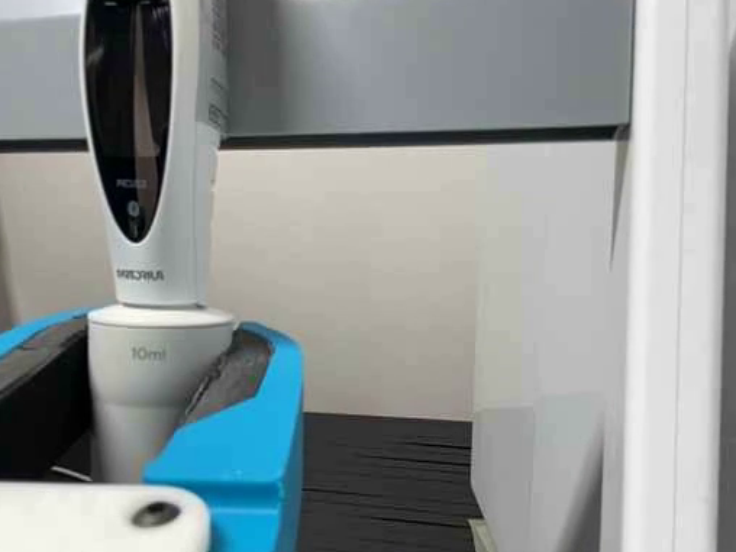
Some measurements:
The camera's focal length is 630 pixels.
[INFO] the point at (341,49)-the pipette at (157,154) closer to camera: pipette at (157,154)
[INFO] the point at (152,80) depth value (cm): 11.4
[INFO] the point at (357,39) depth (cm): 17.1
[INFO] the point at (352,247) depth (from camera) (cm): 89.5
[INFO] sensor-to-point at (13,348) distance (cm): 10.9
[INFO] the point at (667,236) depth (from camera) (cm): 14.8
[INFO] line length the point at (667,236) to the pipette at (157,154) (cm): 11.3
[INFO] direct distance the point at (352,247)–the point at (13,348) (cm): 78.9
